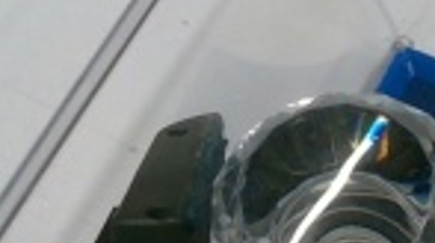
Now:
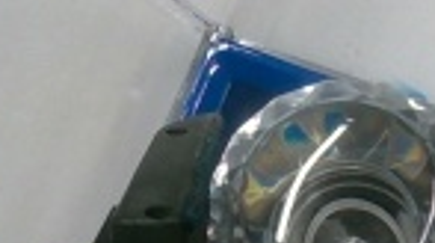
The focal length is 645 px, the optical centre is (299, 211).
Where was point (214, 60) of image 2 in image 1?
[401, 60]
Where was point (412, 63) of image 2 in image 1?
out of view
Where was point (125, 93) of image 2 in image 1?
[317, 86]
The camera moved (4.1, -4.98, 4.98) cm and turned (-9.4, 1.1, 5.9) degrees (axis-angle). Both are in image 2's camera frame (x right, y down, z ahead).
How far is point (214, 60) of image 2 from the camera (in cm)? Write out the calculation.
Same point in image 1: (401, 60)
Lens distortion: small
With the camera's turn undone = (401, 60) rotated by (9.4, -1.1, -5.9) degrees = (371, -66)
Parallax in x = 371 - 214 = 157 px
Pixels from centre = 371 - 299 = 72 px
Depth = (focal length * move right - pixels from centre * move ahead) / parallax = (645 * 4.1 - 72 * 4.98) / 157 = (2644.5 - 358.56) / 157 = 2285.94 / 157 = 14.6 cm
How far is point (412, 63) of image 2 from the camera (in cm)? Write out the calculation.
Same point in image 1: out of view, so can't triangulate
Depth by eye: about 15.8 cm
